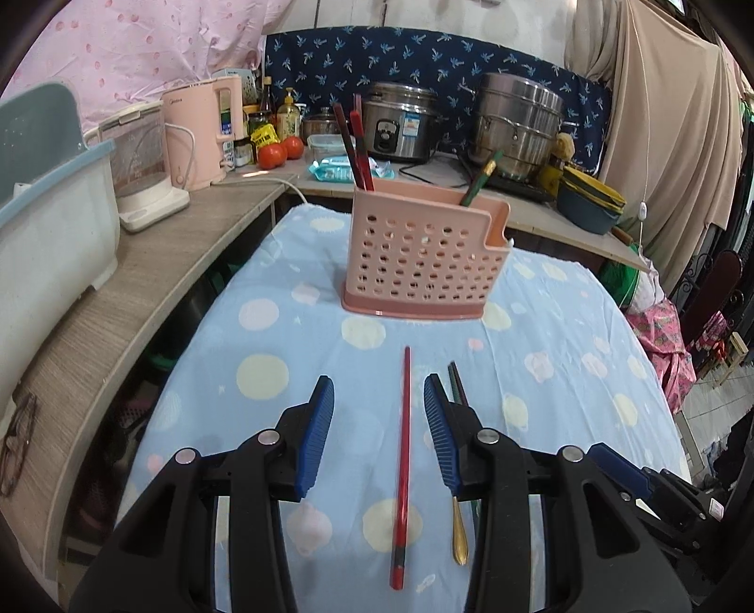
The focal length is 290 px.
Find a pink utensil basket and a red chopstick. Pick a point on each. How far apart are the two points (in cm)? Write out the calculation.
Pink utensil basket: pixel (425, 256), depth: about 29.5 cm
Red chopstick: pixel (362, 156), depth: about 22.3 cm
Gap in the image plane: about 9.8 cm
Depth gap = 29.5 - 22.3 = 7.2 cm
Straight-line distance = sqrt(gap in the image plane^2 + depth gap^2) = sqrt(9.8^2 + 7.2^2) = 12.2 cm
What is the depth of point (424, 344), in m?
0.318
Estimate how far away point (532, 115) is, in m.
0.588
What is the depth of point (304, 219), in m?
0.501
